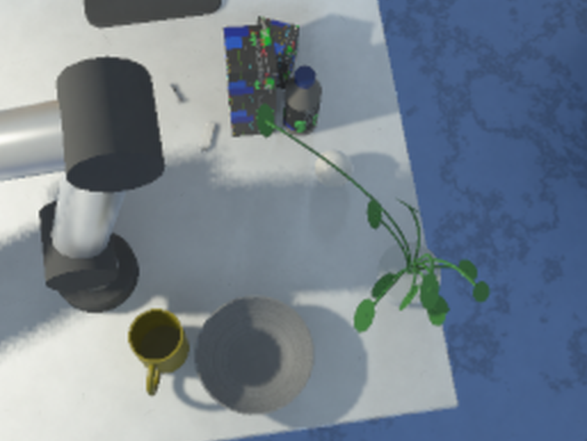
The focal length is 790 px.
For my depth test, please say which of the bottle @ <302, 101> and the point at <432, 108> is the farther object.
The point at <432, 108> lies farther out.
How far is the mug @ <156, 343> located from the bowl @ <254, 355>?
Best guess: 13.8 centimeters.
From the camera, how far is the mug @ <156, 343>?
It's about 111.2 centimeters away.
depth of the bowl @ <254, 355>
That's 111.2 centimeters.
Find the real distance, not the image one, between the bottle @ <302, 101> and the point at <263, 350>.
Roughly 35.7 centimeters in a straight line.
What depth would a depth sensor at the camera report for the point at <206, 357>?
About 108.7 centimeters from the camera.
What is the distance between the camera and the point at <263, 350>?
It's roughly 111.5 centimeters from the lens.
